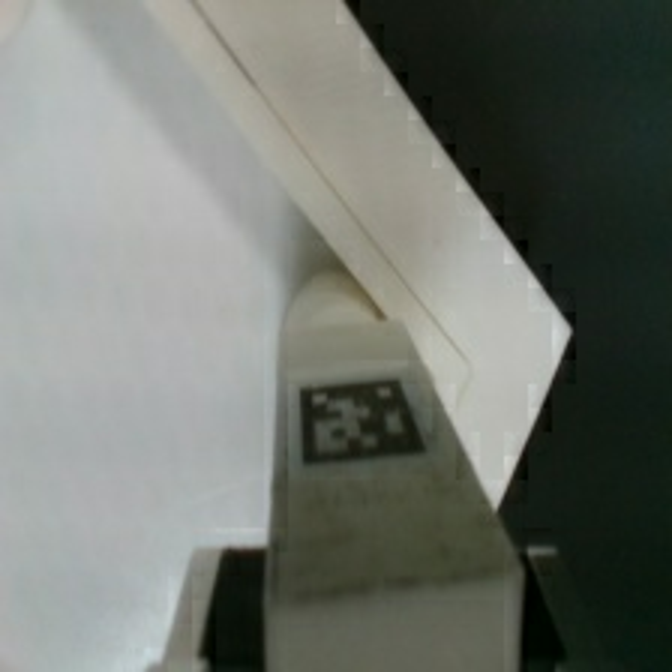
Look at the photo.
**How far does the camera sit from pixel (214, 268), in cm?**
13.8 cm

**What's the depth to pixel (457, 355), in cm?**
12.3 cm

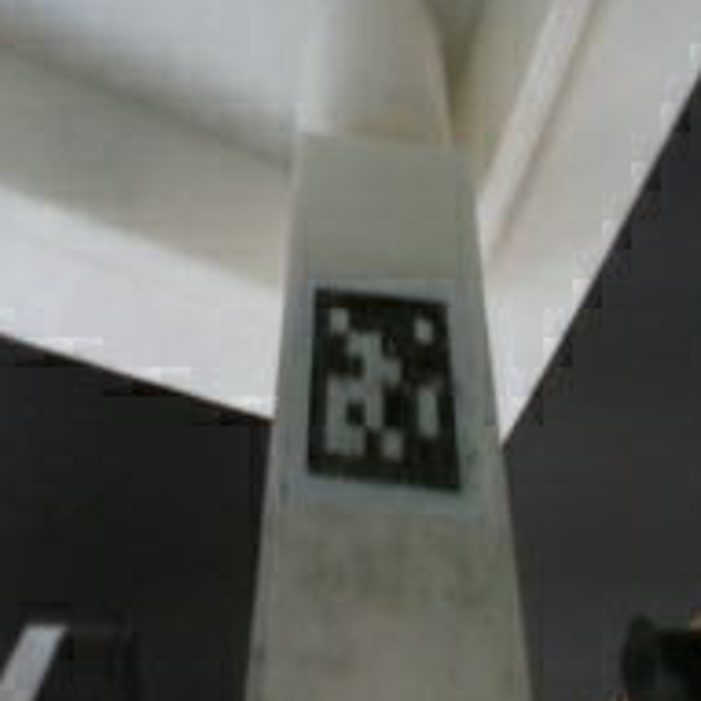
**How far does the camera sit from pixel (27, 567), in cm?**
23.7 cm

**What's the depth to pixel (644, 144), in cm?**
10.8 cm

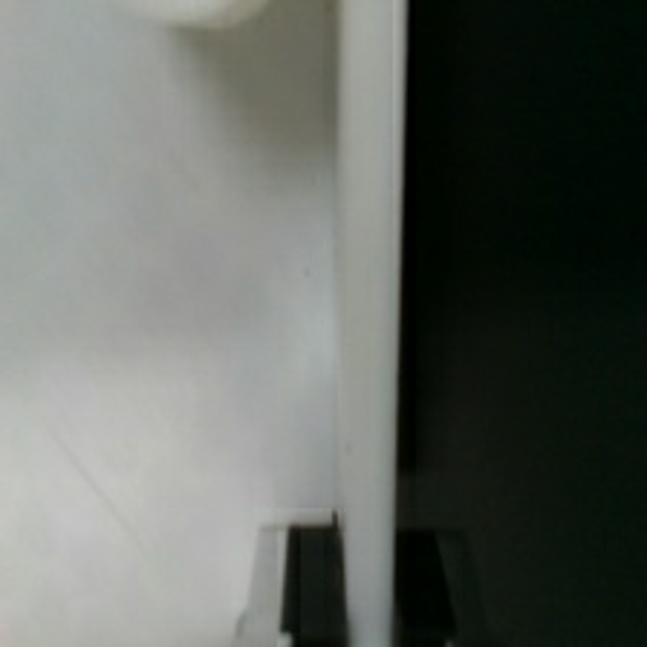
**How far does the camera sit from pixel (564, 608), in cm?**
10.9 cm

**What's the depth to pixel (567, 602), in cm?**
10.9 cm

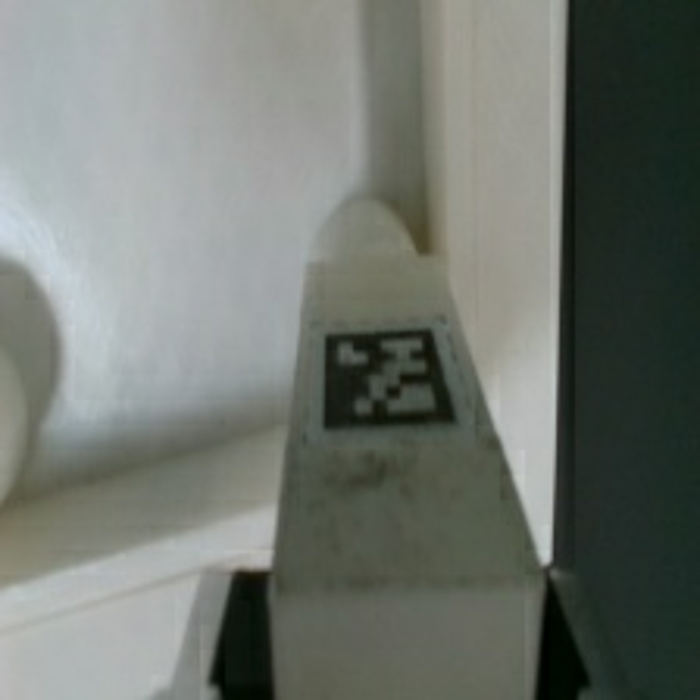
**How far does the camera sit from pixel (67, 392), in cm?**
14.0 cm

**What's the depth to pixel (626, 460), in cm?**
16.6 cm

